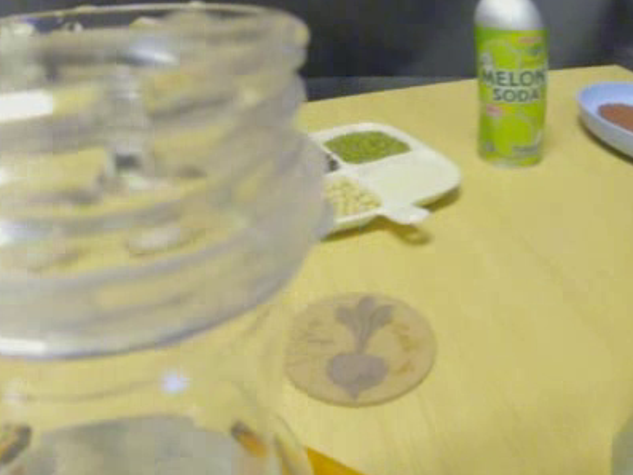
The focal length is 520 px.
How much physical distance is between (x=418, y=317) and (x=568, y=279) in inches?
4.43

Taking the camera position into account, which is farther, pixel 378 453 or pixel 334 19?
pixel 334 19

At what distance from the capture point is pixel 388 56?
76.0 centimetres

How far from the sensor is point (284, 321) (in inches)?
11.62

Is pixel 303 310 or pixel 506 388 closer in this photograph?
pixel 506 388

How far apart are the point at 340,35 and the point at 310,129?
28.4 cm

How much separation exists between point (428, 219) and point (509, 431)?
0.210 m

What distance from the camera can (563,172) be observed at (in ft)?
1.459

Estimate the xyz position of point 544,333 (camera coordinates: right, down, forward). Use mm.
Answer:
(133, 59, 271)

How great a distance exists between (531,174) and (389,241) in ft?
0.584

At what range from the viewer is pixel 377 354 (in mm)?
264

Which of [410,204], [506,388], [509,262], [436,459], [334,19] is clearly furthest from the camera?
[334,19]

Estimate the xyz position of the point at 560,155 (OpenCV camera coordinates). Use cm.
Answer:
(25.0, -8.8, 47.6)

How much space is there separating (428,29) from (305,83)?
0.224 metres

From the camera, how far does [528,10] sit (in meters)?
0.371

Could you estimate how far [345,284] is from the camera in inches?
12.87

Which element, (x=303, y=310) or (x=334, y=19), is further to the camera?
(x=334, y=19)

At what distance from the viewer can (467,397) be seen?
23.7 cm

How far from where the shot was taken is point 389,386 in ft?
0.804

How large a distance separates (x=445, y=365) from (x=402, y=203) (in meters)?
0.160

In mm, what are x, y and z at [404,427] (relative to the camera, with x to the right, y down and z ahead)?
(45, 97, 223)

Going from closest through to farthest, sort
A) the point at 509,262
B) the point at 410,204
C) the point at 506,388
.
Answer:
1. the point at 506,388
2. the point at 509,262
3. the point at 410,204

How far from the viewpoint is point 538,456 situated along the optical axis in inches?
7.86
